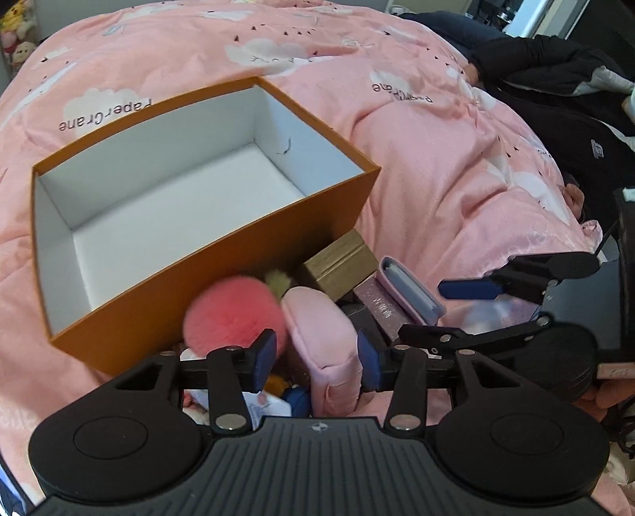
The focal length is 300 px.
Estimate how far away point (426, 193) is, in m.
0.301
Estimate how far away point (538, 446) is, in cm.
4.2
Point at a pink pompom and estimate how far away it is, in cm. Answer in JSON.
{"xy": [234, 317], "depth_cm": 19.7}
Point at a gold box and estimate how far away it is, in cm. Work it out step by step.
Position in the image: (337, 265)
Opposite edges: (323, 249), (351, 290)
Apparent size = √((351 − 323)² + (290 − 249)²) = 50 px
Real size ≈ 4.2 cm
Distance = focal length × real size ÷ apparent size = 300 × 4.2 ÷ 50 = 25.2 cm
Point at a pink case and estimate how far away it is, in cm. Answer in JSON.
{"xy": [409, 290], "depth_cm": 22.7}
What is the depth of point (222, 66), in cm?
42.0
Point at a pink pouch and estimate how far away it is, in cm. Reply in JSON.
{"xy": [317, 342], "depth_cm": 18.9}
